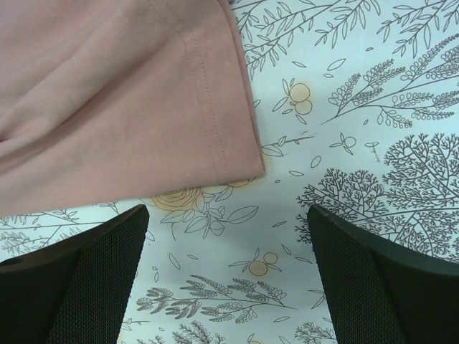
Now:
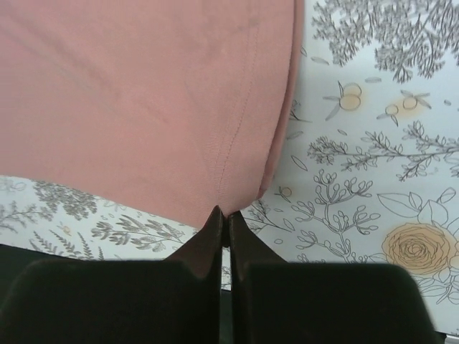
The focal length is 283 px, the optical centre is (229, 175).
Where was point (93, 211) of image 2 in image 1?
out of view
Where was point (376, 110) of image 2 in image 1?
hidden
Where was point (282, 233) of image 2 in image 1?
out of view
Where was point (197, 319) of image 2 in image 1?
on the gripper
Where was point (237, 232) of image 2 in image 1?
on the gripper
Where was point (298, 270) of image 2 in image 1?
on the gripper
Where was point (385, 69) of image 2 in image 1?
hidden
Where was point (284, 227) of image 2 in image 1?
out of view
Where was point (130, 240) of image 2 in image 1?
out of view
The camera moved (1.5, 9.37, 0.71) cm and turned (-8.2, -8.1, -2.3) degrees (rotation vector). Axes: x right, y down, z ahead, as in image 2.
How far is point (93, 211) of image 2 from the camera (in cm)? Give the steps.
Same point in image 1: out of view, so can't triangulate
Depth by eye ≈ 27.2 cm
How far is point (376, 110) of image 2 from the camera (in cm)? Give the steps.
Same point in image 1: hidden, so can't triangulate
Depth by eye ≈ 15.8 cm
